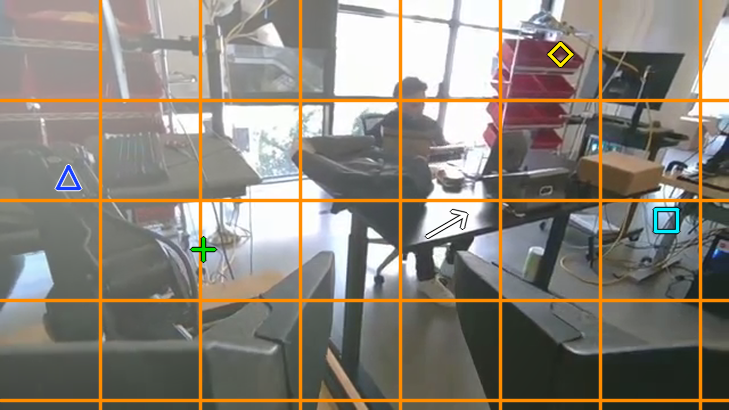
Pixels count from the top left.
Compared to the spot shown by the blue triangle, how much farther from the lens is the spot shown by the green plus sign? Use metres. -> 2.10 m
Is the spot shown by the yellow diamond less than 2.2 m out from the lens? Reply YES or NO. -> NO
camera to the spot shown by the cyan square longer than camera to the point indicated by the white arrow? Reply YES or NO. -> YES
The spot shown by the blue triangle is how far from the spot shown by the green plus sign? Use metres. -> 2.26 m
